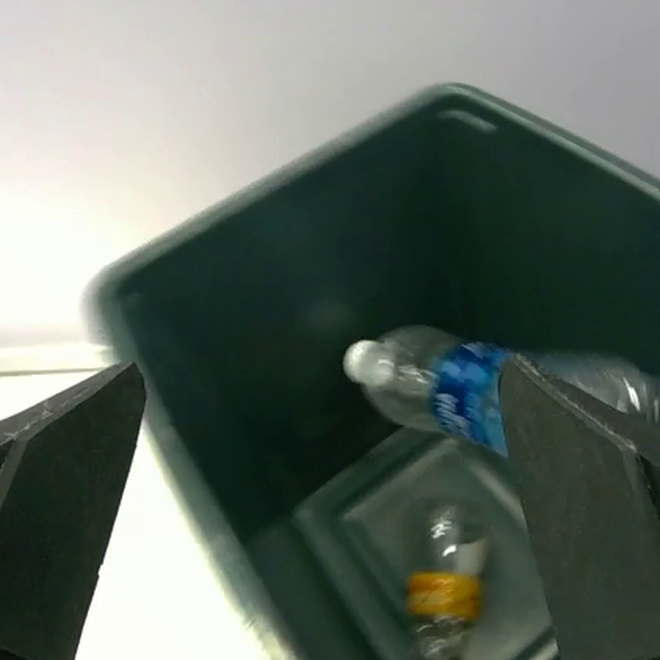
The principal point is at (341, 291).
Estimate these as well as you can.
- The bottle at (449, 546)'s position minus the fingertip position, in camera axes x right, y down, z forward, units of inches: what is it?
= [3.9, 8.0, 15.3]
